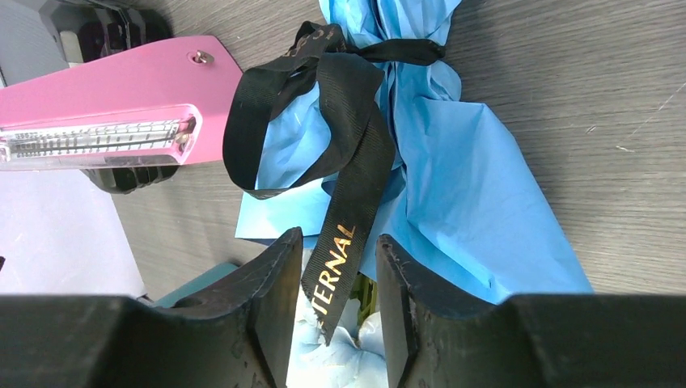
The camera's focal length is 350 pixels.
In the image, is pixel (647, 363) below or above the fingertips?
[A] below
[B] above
[A]
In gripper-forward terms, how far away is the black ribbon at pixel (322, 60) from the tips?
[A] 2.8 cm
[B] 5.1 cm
[B]
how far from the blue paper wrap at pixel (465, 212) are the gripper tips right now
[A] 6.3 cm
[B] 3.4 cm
[A]
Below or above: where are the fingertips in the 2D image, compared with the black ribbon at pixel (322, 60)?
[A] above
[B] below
[B]
